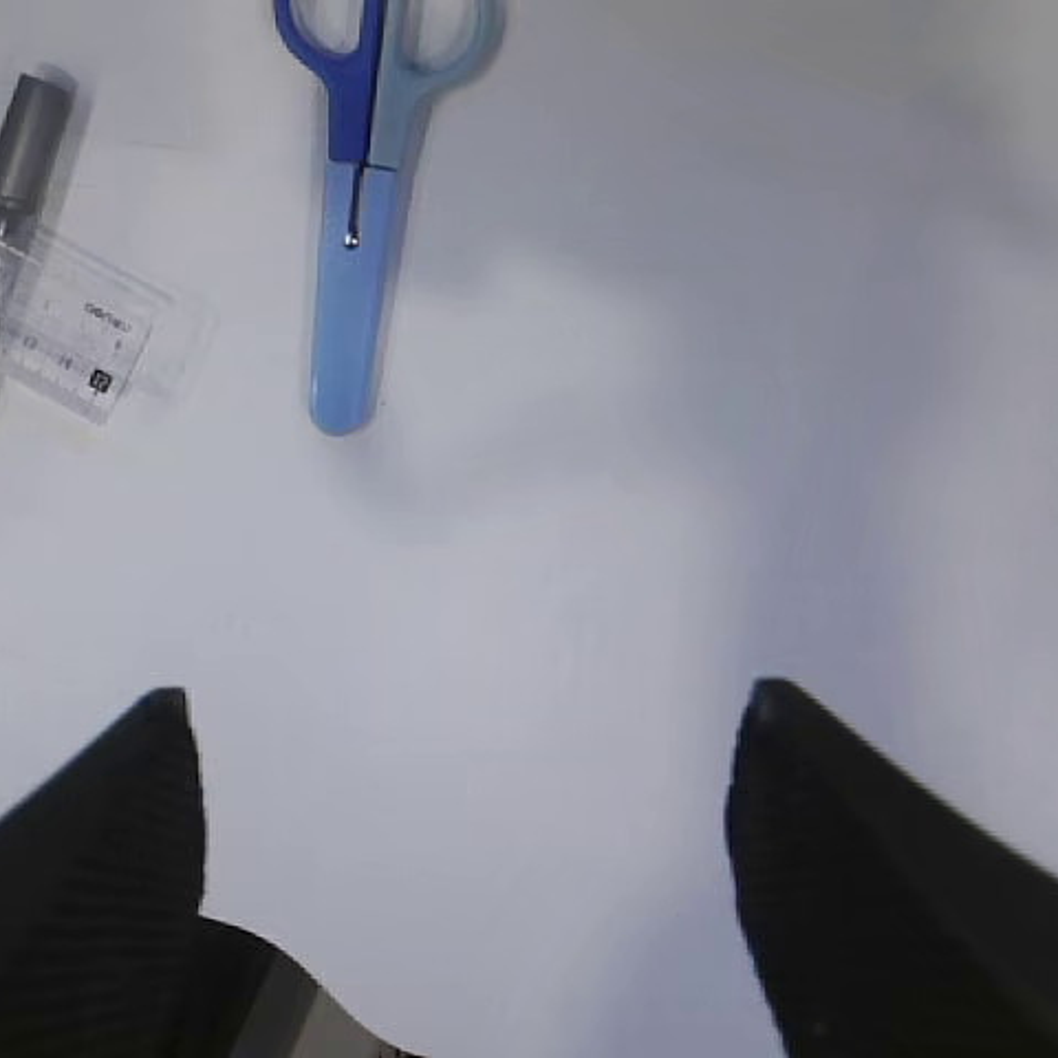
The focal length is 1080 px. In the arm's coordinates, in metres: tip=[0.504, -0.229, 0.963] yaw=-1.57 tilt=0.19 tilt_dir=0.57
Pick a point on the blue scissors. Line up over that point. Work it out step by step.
Blue scissors: at (382, 93)
Where the gripper would land: (515, 415)
Offset right in the picture ≈ -0.034 m
Offset up in the picture ≈ 0.080 m
Picture right, in the arm's axes = (cos(yaw), sin(yaw)) = (cos(-1.57), sin(-1.57)) = (0.001, -1.000)
Picture up, in the arm's axes = (-sin(yaw), cos(yaw)) = (1.000, 0.001)
Move = offset right × picture right + offset up × picture up = -0.034 × (0.001, -1.000) + 0.080 × (1.000, 0.001) = (0.080, 0.034) m
Target = tip + move = (0.504, -0.229) + (0.080, 0.034) = (0.584, -0.195) m
Distance to move = √(0.080² + 0.034²) = 0.087 m
Lined up before the move (within 0.02 m)? 0.087 ≥ 0.02, so no
